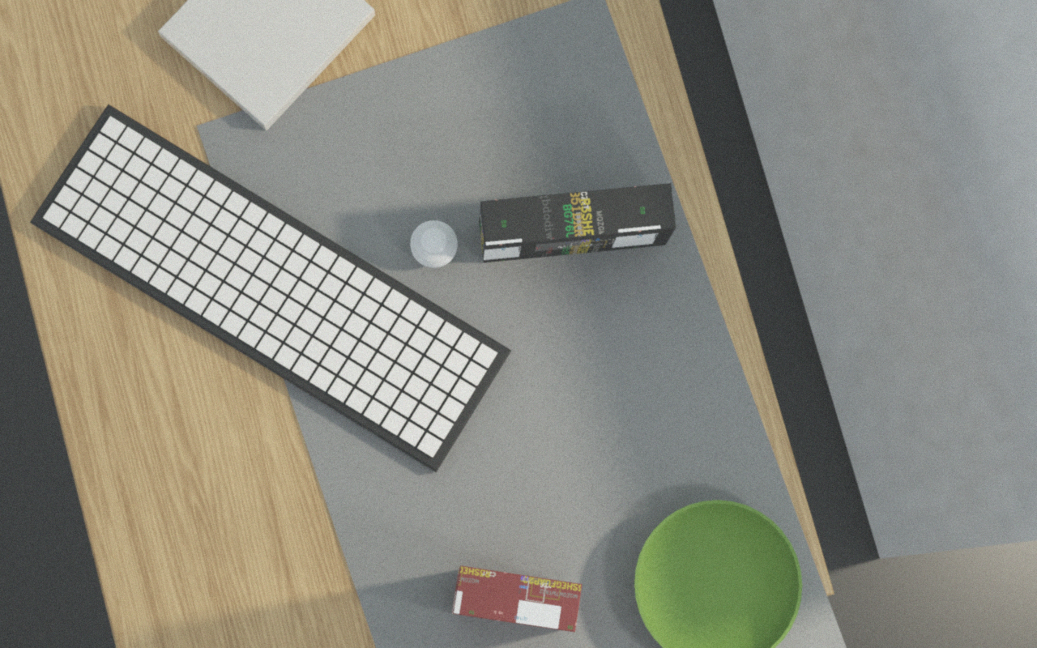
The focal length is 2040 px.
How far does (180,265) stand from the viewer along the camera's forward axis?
1.84 m

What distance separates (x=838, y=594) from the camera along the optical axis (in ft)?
8.91

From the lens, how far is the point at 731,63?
281.1cm

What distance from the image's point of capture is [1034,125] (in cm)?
170.3

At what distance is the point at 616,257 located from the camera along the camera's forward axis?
187.8 centimetres

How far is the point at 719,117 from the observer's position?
9.185ft

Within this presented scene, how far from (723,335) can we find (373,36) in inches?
16.88

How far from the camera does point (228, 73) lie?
1.87m

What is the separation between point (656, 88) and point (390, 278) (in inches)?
12.11

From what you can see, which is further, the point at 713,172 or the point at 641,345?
the point at 713,172

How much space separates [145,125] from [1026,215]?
80.0 cm

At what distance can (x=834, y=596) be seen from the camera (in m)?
2.71

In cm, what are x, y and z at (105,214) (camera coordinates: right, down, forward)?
(-37.5, -10.0, 184.9)

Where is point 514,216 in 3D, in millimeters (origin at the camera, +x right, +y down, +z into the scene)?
(-3, -94, 1789)

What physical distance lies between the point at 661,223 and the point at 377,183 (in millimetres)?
274

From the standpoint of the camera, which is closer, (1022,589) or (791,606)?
(791,606)
